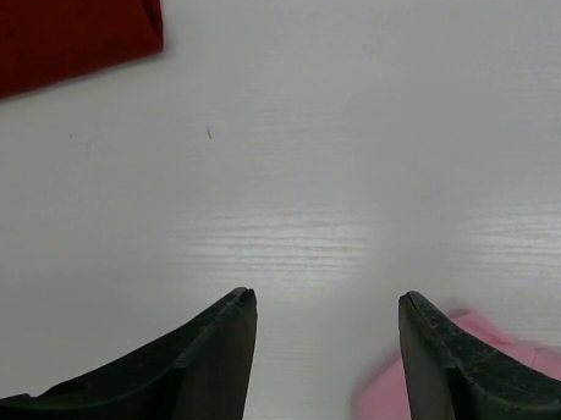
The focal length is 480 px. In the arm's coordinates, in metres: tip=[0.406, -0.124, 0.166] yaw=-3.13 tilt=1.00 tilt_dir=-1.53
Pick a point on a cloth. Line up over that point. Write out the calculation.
Cloth: at (42, 14)
Where the gripper would land: (347, 298)
Gap right in the picture ≈ -0.186 m
Gap up in the picture ≈ 0.176 m
Picture right, in the arm's axes = (cos(yaw), sin(yaw)) = (cos(-3.13), sin(-3.13)) = (-1.000, -0.012)
Picture up, in the arm's axes = (-sin(yaw), cos(yaw)) = (0.012, -1.000)
Move = gap right * picture right + gap up * picture up = -0.186 * (-1.000, -0.012) + 0.176 * (0.012, -1.000) = (0.188, -0.174) m
Target = tip + move = (0.406, -0.124) + (0.188, -0.174) = (0.594, -0.298) m
Distance to move = sqrt(0.188^2 + (-0.174)^2) = 0.256 m
Already lined up (within 0.02 m)? 0.256 >= 0.02, so no
